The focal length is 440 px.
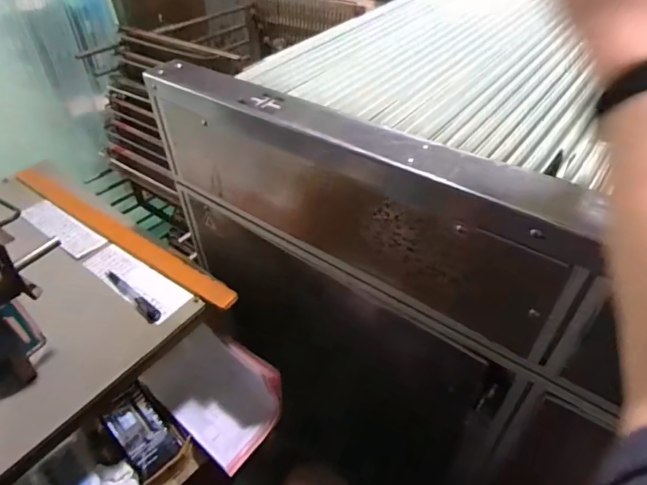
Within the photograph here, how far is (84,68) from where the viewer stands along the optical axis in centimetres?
149.5

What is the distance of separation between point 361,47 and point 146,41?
1.662 feet

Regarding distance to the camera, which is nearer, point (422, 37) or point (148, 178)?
point (422, 37)

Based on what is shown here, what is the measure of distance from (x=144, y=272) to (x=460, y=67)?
1.771ft

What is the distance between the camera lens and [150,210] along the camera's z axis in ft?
3.960

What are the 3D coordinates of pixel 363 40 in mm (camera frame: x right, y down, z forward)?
(61, -312, 685)

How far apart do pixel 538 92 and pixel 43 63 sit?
149.3 cm

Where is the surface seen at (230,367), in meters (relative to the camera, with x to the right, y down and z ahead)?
(-0.177, 0.236, 0.831)

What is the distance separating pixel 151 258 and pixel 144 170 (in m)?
0.498

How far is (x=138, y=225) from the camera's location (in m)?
1.188

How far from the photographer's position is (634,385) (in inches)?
9.80

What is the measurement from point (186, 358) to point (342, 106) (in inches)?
21.70

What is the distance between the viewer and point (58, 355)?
567mm

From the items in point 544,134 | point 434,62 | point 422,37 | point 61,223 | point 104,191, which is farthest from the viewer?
point 104,191

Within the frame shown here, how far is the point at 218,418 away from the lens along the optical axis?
0.696m

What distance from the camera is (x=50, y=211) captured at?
30.61 inches

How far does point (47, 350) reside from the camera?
1.897 feet

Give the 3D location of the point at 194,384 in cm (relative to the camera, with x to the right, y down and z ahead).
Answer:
(-24.0, 26.3, 80.7)

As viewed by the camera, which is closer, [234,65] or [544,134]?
[544,134]

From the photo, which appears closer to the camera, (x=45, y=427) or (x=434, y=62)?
(x=45, y=427)

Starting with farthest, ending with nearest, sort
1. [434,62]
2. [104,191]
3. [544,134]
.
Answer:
1. [104,191]
2. [434,62]
3. [544,134]

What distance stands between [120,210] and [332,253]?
2.584 feet

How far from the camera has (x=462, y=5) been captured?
0.781m
